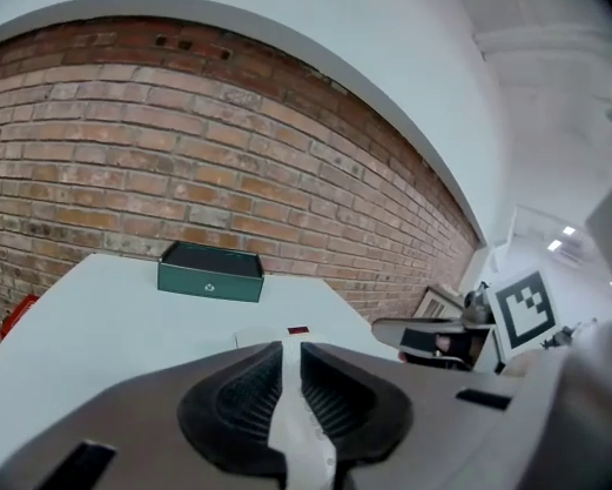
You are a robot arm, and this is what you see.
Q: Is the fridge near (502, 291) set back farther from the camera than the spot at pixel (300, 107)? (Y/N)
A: I can't spot any fridge.
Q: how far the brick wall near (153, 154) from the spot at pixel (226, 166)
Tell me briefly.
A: Around 20.0 cm, point to point.
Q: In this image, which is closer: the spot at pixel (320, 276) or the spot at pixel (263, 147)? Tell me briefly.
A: That's the spot at pixel (263, 147).
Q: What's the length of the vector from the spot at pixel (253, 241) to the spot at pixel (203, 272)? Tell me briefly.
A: They're about 21.6 cm apart.
